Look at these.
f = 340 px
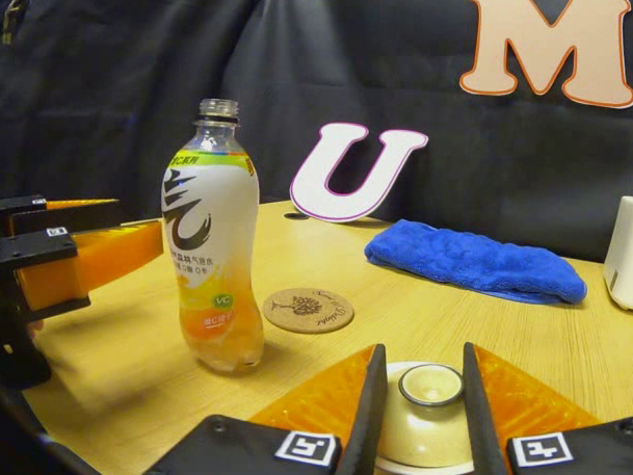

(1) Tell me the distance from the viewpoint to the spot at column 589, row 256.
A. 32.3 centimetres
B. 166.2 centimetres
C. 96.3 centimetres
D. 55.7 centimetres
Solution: D
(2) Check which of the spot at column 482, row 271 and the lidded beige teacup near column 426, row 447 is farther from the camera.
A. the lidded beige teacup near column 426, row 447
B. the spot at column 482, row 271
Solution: B
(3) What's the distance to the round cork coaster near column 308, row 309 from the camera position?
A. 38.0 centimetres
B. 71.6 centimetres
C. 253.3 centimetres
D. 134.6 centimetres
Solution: A
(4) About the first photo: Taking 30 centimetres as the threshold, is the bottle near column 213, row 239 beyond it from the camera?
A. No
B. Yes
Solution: A
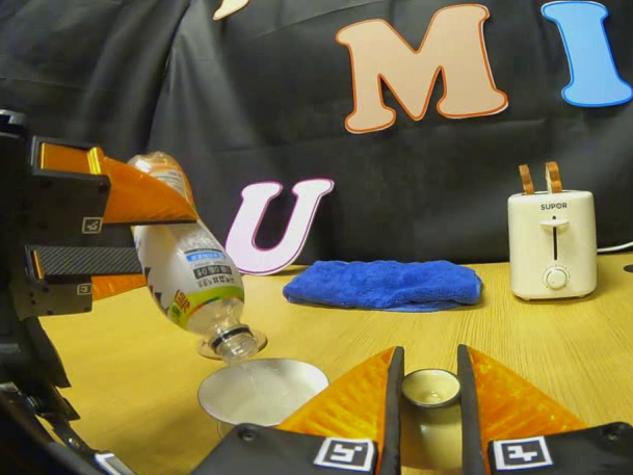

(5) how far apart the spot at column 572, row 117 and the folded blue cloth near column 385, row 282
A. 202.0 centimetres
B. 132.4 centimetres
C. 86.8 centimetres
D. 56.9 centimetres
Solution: D
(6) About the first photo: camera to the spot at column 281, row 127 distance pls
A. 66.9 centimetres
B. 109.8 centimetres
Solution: B
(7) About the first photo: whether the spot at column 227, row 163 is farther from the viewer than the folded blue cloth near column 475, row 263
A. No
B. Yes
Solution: A
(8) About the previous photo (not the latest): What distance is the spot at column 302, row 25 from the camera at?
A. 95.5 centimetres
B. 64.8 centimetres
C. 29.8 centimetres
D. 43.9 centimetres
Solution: A
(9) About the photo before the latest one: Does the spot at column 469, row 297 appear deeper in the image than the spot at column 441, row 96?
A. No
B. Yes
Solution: A
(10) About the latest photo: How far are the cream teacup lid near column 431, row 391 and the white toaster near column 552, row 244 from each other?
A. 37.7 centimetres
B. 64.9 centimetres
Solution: A
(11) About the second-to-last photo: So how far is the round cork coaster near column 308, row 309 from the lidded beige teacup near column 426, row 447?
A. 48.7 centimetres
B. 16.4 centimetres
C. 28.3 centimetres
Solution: C
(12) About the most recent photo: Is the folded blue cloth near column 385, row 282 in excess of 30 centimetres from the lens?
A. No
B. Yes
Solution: B
